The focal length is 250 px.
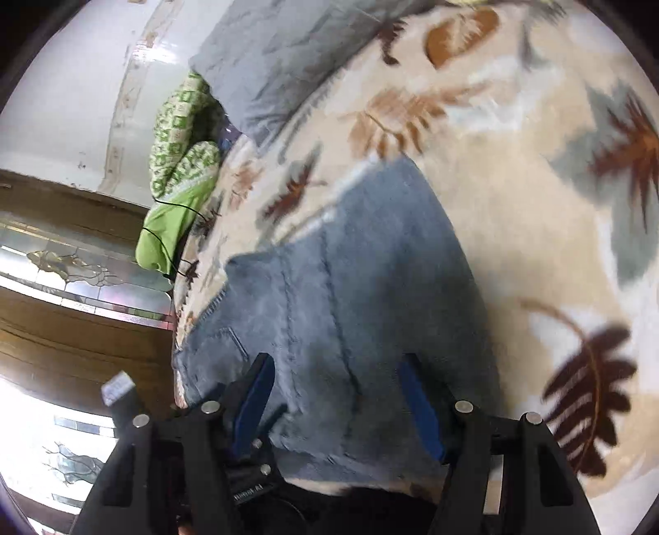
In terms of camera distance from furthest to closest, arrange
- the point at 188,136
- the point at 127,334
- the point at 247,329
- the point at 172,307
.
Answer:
the point at 172,307 > the point at 127,334 > the point at 188,136 > the point at 247,329

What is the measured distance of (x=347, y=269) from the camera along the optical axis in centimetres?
17.7

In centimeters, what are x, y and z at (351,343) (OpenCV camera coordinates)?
(1.2, 3.4, 16.3)

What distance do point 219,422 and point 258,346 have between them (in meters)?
0.184

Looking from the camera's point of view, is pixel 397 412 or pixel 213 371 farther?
pixel 213 371

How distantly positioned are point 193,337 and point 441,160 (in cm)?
40.7

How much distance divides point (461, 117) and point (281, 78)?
1.159 feet

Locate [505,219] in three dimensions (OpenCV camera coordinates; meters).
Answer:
(0.095, -0.039, 0.114)

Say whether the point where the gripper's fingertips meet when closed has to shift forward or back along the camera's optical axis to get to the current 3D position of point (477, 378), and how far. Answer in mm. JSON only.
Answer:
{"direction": "back", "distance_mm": 24}

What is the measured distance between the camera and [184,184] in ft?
1.795

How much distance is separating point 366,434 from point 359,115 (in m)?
0.315

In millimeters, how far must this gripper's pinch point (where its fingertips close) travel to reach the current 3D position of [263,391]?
45

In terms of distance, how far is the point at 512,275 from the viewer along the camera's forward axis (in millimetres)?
107

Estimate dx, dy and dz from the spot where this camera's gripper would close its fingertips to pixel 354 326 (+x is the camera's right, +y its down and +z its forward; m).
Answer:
(0.012, -0.013, 0.035)

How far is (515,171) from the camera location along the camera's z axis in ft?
0.363

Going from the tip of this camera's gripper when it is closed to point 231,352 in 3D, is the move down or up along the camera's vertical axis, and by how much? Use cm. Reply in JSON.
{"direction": "down", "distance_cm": 3.9}

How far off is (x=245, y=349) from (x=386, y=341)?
0.591ft

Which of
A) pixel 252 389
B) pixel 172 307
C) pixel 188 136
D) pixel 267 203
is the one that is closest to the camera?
pixel 252 389

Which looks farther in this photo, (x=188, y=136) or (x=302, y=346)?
(x=188, y=136)

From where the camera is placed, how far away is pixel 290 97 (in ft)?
1.173

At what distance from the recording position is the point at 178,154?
53.5 cm

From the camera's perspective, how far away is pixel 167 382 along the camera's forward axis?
34.22 inches

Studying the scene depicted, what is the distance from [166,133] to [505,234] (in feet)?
2.519

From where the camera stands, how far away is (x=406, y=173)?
153 mm

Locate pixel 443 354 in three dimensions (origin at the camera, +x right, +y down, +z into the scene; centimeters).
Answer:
(5.7, 3.4, 12.0)

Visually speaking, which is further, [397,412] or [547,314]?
[397,412]

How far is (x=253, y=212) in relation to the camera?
1.279 feet
